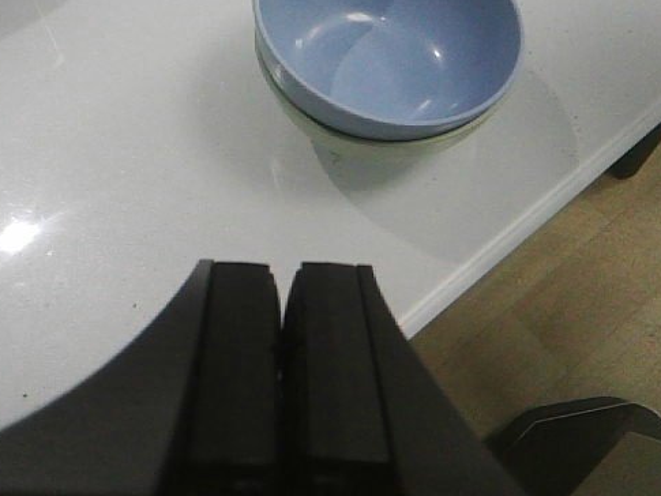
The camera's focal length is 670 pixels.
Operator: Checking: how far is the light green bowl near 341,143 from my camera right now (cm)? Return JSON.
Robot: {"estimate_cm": 31.3}
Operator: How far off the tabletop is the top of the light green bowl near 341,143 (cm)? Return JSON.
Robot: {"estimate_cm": 5.9}
